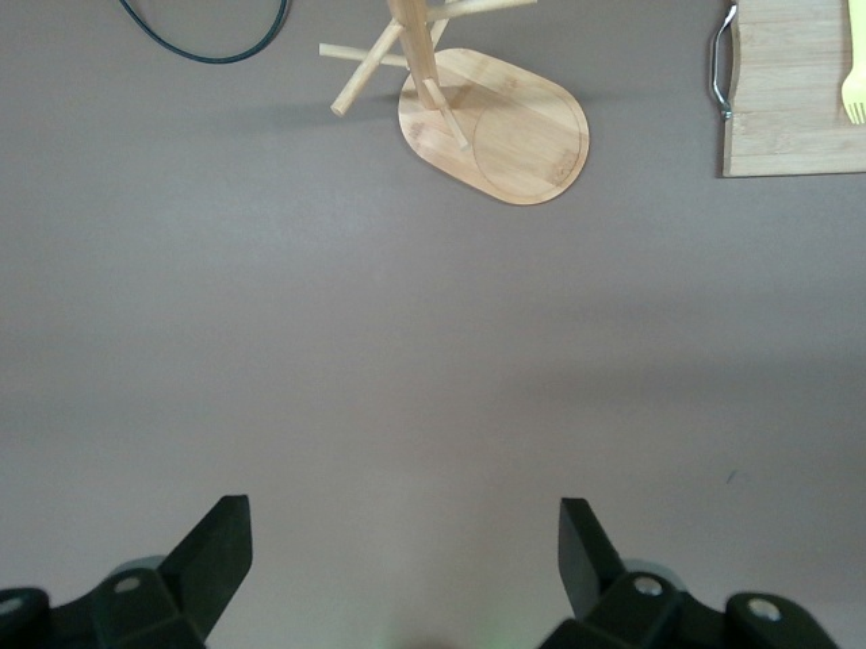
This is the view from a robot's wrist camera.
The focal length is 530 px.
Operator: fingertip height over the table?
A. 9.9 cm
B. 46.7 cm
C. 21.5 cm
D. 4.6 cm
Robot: B.
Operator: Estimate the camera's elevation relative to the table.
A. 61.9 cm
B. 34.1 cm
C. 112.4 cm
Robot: A.
